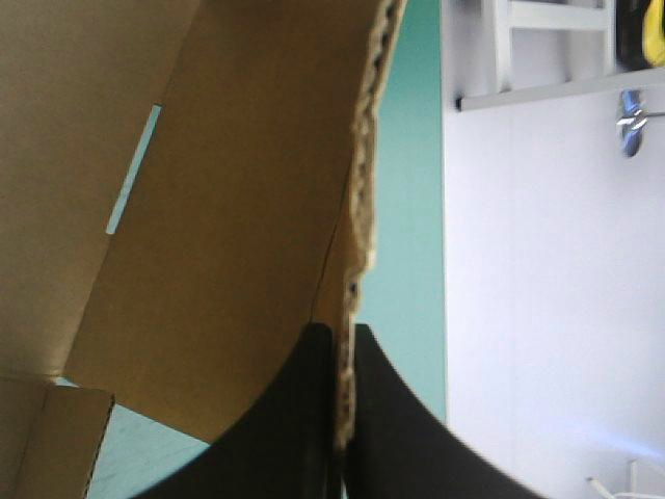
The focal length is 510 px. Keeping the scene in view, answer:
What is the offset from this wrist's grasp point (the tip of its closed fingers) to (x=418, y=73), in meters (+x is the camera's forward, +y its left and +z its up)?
(0.353, -0.079, 0.173)

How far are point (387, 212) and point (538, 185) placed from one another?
1713 mm

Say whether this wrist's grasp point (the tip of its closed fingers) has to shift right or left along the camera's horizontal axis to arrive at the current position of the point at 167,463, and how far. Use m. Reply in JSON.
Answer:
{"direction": "left", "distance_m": 0.106}

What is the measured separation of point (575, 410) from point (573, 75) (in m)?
1.507

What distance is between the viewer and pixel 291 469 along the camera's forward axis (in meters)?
0.065

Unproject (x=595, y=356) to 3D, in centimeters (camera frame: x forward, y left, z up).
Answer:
(251.2, -128.4, -63.4)

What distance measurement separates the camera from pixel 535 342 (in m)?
2.080

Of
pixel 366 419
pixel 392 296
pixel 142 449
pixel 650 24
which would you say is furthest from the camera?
pixel 650 24

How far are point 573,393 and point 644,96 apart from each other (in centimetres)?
143.2

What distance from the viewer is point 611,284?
256.3 cm

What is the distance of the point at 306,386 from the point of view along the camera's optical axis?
8.9 cm

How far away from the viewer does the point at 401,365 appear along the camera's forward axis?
0.499 metres

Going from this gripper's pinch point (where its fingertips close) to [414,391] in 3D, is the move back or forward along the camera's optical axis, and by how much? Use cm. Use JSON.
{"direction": "forward", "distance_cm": 39.6}

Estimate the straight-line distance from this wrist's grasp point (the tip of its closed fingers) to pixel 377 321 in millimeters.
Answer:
351

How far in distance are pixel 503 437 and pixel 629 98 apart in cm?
165.2

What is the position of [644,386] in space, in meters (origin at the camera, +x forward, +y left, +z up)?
(3.001, -1.817, -0.932)

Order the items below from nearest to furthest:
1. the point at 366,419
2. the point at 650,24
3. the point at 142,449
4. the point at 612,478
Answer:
the point at 366,419
the point at 142,449
the point at 650,24
the point at 612,478

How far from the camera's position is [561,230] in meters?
2.158

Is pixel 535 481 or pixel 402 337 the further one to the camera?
pixel 535 481

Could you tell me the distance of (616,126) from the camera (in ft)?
8.100

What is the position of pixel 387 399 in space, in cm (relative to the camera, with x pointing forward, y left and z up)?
(8.6, -0.9, -2.9)

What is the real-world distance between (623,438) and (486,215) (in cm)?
194.9

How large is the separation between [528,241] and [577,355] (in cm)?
76.3

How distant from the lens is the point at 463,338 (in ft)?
5.637

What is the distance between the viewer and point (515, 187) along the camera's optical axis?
1.881m

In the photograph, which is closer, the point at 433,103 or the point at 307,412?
the point at 307,412

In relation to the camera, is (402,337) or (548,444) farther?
(548,444)
